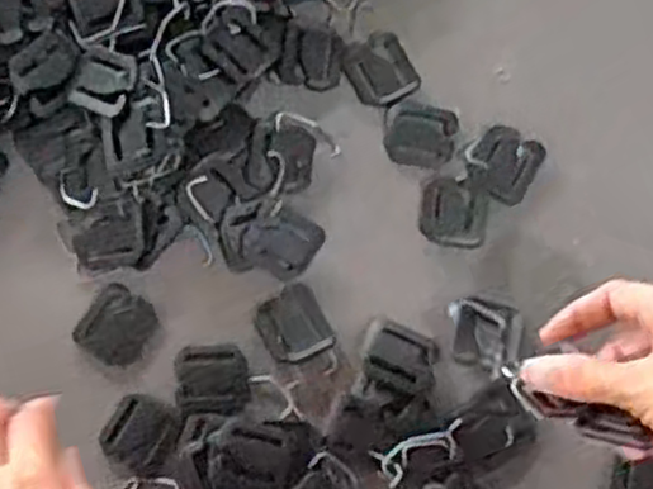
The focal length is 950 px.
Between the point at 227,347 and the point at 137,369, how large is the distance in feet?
0.161

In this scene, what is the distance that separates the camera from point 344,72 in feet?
1.789

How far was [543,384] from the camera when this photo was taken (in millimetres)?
431

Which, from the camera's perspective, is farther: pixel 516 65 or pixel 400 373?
pixel 516 65

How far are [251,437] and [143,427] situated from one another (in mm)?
57

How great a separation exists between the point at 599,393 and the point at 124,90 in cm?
28.3

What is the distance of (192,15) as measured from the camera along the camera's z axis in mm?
526

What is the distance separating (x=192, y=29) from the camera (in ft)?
1.724

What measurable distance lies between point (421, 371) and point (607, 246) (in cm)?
13.2

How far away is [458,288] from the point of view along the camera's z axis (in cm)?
51.7

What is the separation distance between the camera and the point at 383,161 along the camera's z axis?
1.765ft

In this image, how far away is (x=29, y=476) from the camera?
0.369 metres

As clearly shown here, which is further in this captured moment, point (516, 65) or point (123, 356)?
point (516, 65)

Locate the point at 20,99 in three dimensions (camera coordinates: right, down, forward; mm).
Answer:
(-165, -79, 509)

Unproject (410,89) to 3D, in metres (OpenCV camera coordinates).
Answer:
(0.047, -0.087, 0.548)

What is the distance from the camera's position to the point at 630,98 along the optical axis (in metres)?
0.566

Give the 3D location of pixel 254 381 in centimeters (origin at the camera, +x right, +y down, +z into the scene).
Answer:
(-3.8, 7.3, 50.0)

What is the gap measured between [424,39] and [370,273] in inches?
5.52

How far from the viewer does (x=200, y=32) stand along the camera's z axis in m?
0.526

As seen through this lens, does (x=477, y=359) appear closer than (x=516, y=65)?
Yes
